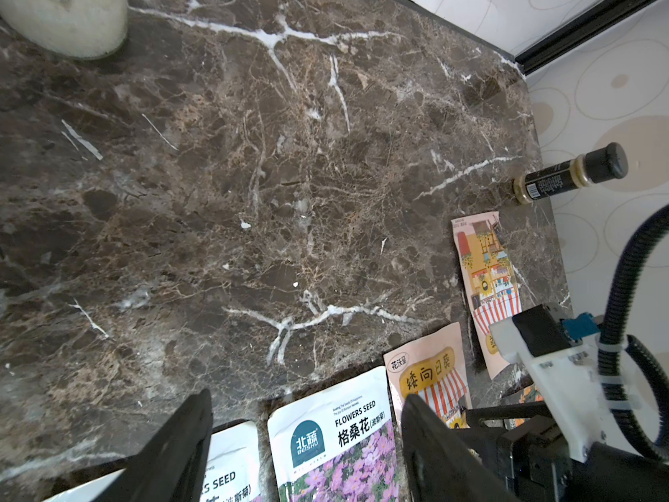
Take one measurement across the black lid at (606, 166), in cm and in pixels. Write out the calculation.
Physical size ≈ 3.5 cm
Edges: (602, 148), (609, 179)
Apparent size = sqrt((609 - 602)^2 + (179 - 148)^2) = 32 px
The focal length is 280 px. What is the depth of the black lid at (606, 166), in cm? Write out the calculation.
Distance = focal length * physical size / apparent size = 280 * 3.5 / 32 = 30.6 cm
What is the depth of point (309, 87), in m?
0.25
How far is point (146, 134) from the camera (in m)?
0.18
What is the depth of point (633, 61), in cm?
43.0
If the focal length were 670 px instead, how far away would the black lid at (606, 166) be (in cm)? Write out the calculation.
Distance = focal length * physical size / apparent size = 670 * 3.5 / 32 = 73.3 cm
